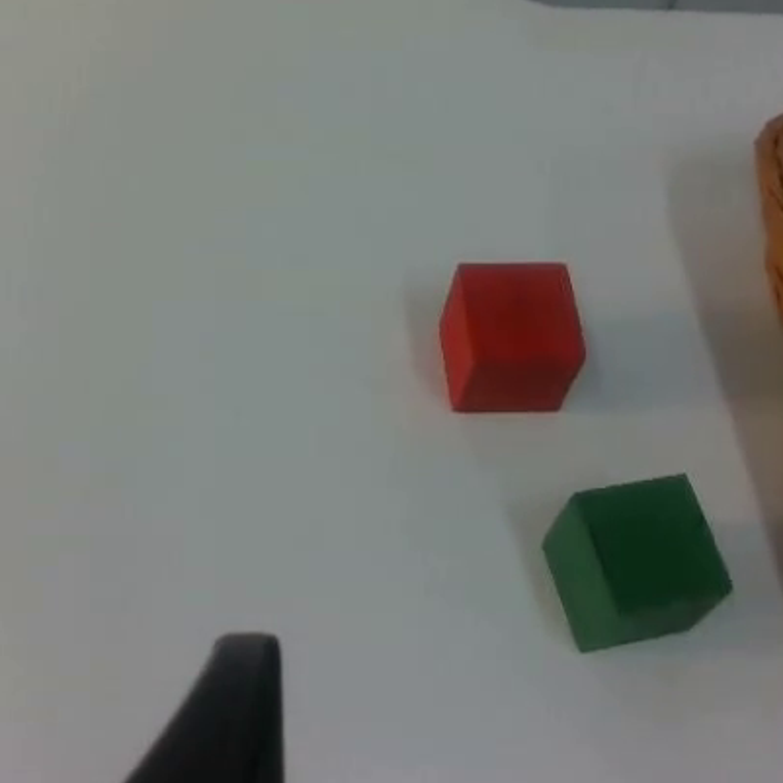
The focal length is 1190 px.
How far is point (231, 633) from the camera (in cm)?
47.5
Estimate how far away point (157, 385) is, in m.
0.530
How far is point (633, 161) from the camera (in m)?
0.627
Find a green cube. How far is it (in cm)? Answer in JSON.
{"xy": [639, 561], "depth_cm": 45.7}
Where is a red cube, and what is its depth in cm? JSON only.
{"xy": [514, 336], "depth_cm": 50.3}
